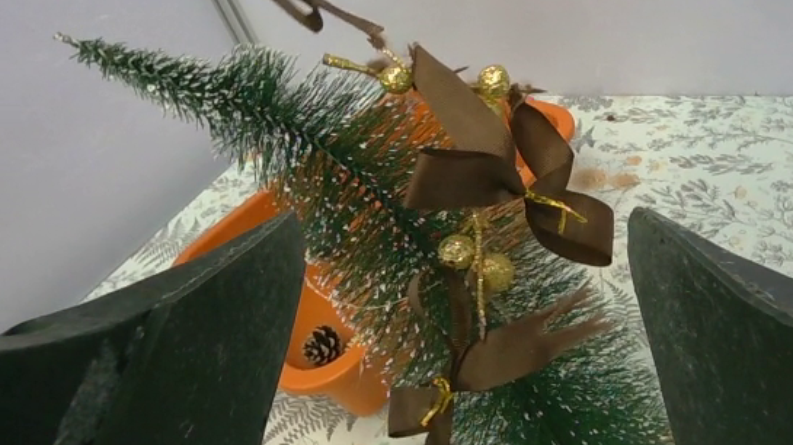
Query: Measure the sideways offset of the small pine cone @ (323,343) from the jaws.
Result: 5.3 inches left.
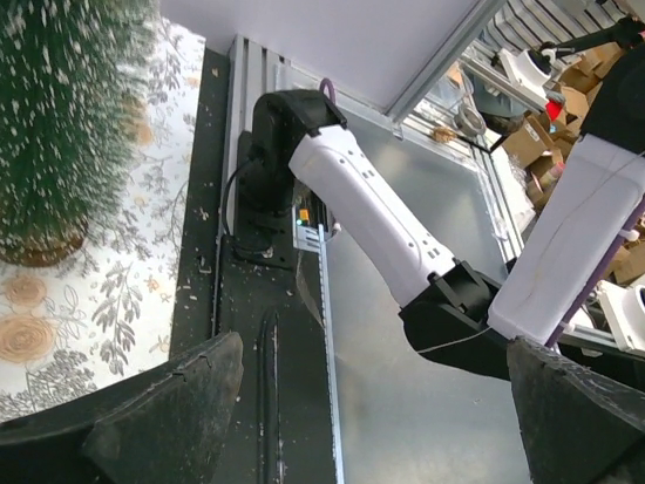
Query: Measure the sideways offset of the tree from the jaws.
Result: 4.9 inches left.
